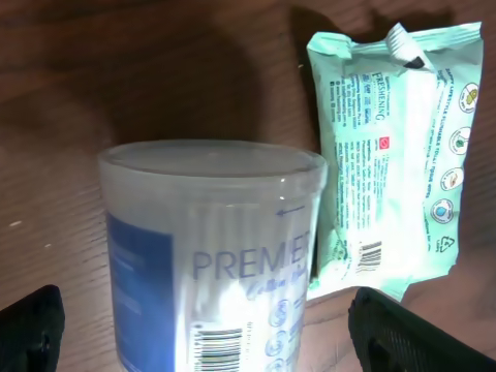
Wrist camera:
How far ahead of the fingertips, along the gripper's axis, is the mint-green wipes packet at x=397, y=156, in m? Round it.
0.06
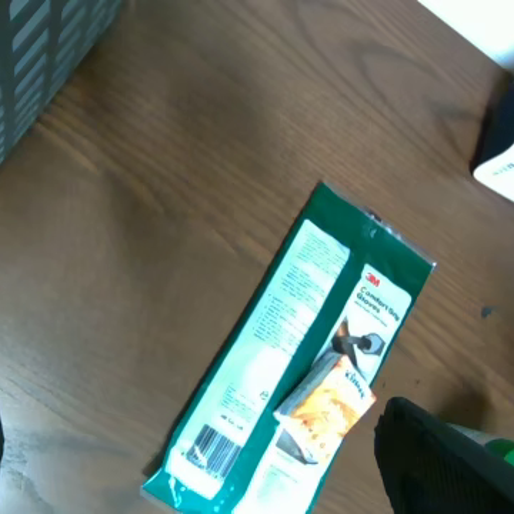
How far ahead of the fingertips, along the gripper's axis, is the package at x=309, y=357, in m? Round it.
0.24
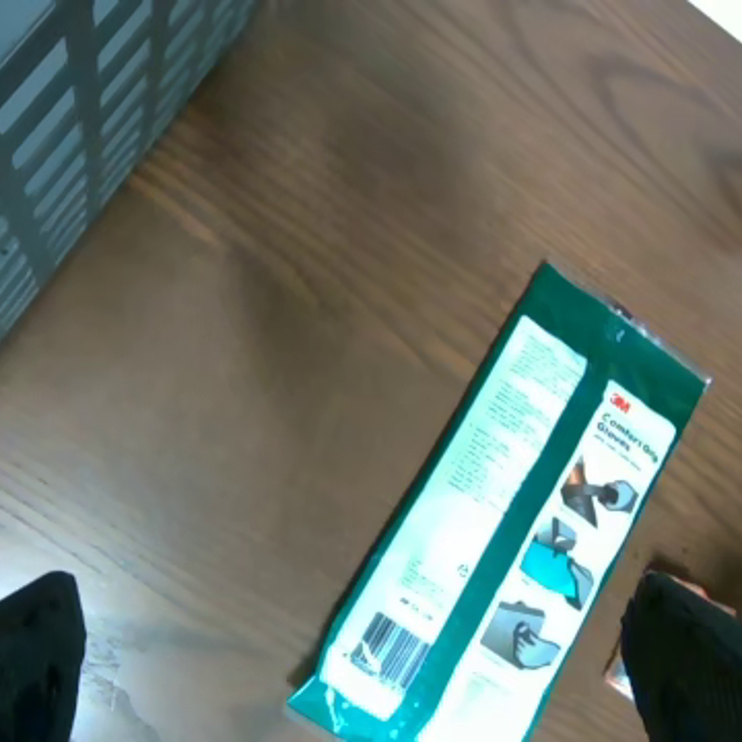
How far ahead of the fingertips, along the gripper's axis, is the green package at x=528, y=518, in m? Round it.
0.24
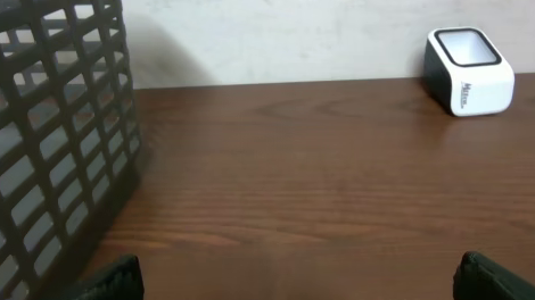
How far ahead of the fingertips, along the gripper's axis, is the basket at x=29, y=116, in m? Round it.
0.14
